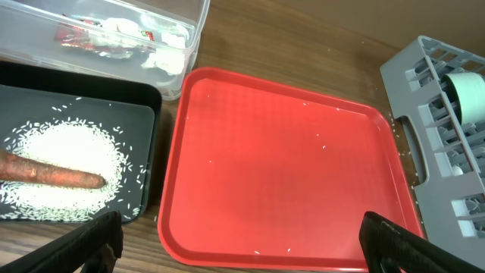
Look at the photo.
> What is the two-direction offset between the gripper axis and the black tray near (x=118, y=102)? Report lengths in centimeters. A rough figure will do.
18 cm left, then 4 cm down
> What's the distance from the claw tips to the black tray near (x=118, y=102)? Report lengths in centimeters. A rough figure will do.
32 cm
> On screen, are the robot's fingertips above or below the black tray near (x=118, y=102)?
below
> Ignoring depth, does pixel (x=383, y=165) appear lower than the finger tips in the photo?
no
